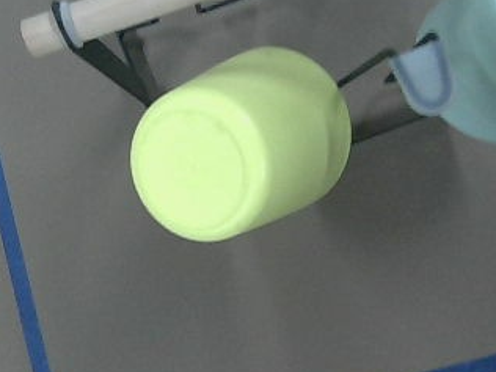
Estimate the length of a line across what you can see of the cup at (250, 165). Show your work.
Actual size ≈ 6.2 cm
Endpoints: (204, 73), (277, 219)
Size in the image = sqrt((277 - 204)^2 + (219 - 73)^2) = 163 px
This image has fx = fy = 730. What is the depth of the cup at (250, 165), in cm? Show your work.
Depth = focal length * actual size / size in the image = 730 * 6.2 / 163 = 27.8 cm
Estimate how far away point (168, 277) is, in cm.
42.2
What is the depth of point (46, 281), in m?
0.427
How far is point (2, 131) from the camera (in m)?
0.434
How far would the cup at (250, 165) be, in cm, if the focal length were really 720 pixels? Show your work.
Depth = focal length * actual size / size in the image = 720 * 6.2 / 163 = 27.4 cm
